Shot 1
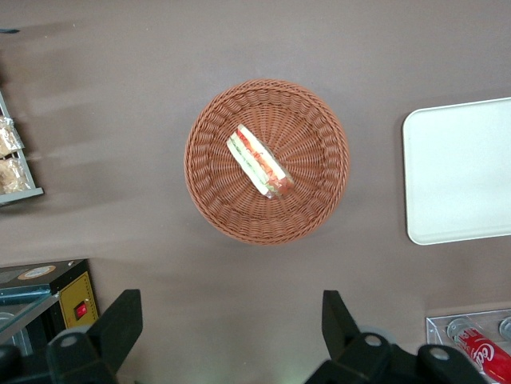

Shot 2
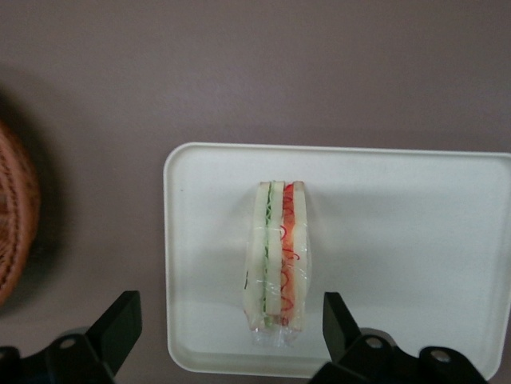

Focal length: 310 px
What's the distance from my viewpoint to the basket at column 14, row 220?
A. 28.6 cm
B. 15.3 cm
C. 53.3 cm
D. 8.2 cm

A

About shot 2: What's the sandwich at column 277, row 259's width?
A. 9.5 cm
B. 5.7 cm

B

